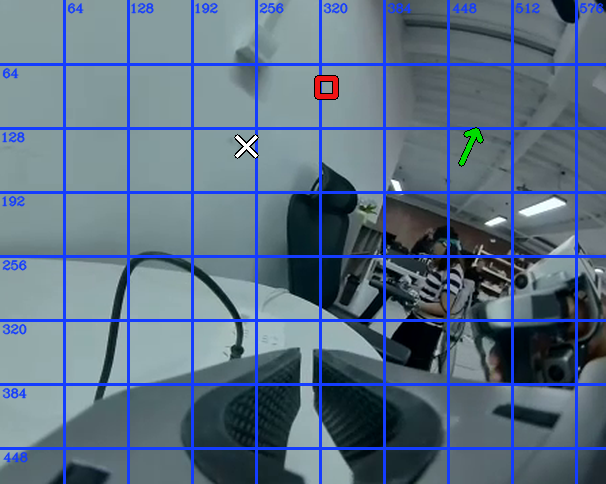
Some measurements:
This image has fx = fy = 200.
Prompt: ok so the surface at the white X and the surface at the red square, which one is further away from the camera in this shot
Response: The surface at the red square is further.

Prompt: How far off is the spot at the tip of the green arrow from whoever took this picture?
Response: Depth: 1.82 metres.

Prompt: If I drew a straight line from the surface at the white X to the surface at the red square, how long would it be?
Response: Estimated: 0.47 metres.

